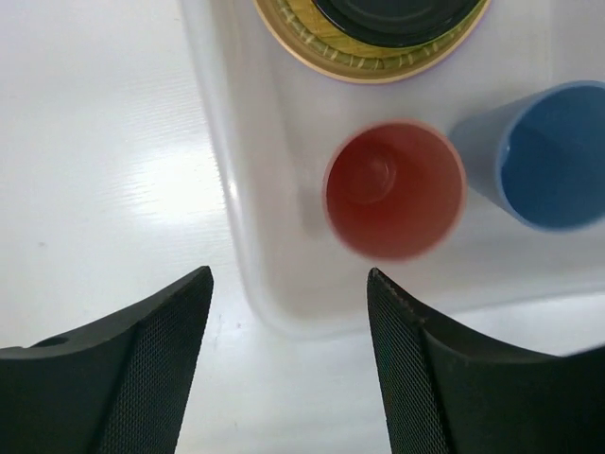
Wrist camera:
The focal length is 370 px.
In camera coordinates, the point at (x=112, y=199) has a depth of 14.5 in.
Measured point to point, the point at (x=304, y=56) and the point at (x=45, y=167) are 10.9 in apart.
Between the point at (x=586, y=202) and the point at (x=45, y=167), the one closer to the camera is the point at (x=586, y=202).
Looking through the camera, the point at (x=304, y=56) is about 11.4 in away.
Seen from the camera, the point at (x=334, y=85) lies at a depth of 13.0 in.
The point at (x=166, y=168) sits 14.1 in from the camera.
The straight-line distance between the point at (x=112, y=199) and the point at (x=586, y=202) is 15.5 in.
